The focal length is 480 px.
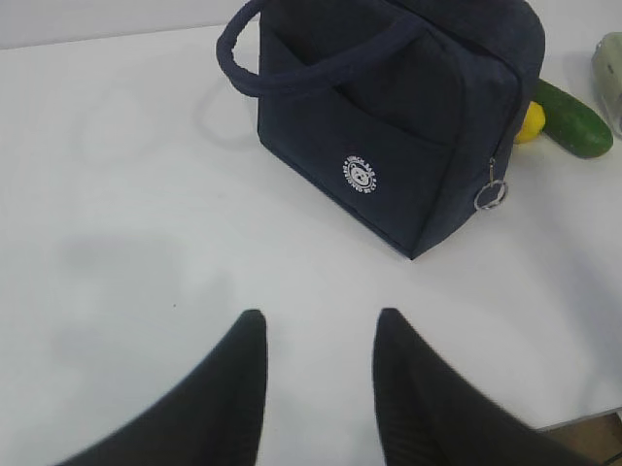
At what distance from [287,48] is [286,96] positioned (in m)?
0.105

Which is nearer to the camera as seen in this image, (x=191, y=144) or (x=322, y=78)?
(x=322, y=78)

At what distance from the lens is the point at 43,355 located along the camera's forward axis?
0.355 meters

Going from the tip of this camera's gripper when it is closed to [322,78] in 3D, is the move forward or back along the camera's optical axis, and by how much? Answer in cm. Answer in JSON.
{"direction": "forward", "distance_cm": 16.2}

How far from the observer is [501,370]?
1.141ft

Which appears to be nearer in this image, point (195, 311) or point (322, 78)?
point (322, 78)

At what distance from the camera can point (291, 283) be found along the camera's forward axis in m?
0.391

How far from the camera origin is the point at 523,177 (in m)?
0.463

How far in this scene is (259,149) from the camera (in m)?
0.487

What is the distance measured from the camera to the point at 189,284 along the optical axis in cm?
39.1

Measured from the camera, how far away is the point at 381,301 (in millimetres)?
381

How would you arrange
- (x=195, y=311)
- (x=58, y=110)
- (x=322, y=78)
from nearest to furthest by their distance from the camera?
1. (x=322, y=78)
2. (x=195, y=311)
3. (x=58, y=110)

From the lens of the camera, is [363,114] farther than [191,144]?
No

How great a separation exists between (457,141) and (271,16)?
6.84 inches

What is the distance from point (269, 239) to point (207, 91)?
0.222 meters

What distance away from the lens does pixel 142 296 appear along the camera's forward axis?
38.5cm

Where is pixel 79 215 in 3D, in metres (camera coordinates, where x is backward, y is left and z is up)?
(-0.437, 0.210, 0.002)

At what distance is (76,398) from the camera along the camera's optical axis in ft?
1.102

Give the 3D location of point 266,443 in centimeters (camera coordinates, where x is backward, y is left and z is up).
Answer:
(-31.8, 2.9, -14.9)

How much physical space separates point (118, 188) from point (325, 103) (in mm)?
221

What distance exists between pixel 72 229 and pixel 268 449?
0.840 feet

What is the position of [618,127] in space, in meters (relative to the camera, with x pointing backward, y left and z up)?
(-0.505, -0.322, 0.094)

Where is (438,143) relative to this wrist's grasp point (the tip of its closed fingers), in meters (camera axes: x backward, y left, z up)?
(-0.197, -0.082, 0.085)

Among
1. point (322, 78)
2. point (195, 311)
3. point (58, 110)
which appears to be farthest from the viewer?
point (58, 110)

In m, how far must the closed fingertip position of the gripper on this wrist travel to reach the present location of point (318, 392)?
0.235

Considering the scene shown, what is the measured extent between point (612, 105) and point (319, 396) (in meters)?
0.441

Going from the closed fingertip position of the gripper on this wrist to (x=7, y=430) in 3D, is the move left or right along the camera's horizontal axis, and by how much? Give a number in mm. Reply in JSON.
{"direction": "left", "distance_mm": 207}
